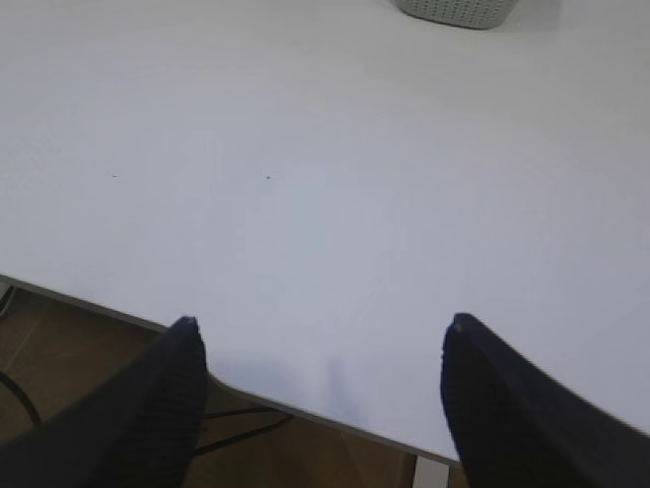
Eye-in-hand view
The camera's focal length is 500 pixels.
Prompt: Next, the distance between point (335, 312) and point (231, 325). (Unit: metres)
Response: approx. 0.072 m

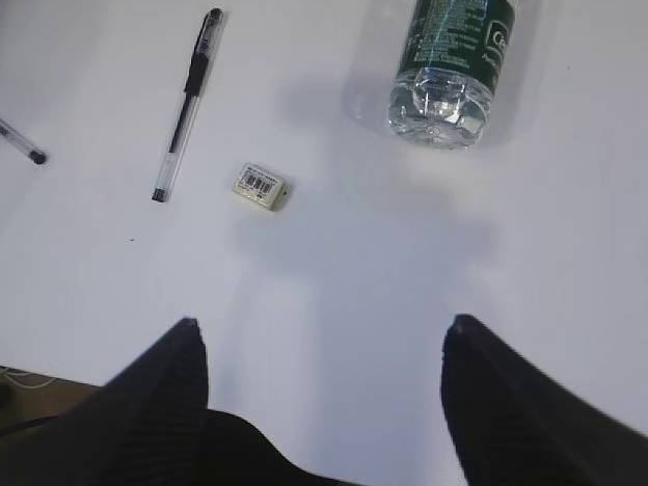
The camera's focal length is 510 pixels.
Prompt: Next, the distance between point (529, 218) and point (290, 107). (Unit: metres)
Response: approx. 0.178 m

